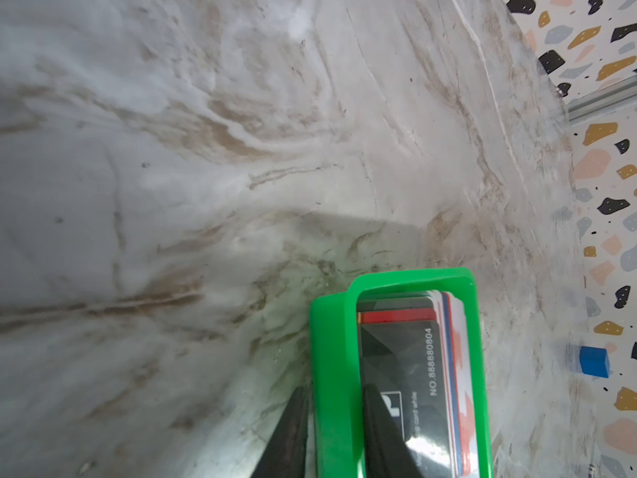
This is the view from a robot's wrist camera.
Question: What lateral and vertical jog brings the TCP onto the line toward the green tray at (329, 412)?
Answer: 1mm left / 12mm down

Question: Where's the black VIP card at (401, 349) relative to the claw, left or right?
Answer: right

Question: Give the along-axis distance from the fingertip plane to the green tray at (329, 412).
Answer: 6mm

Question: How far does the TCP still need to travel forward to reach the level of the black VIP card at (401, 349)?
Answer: 26mm

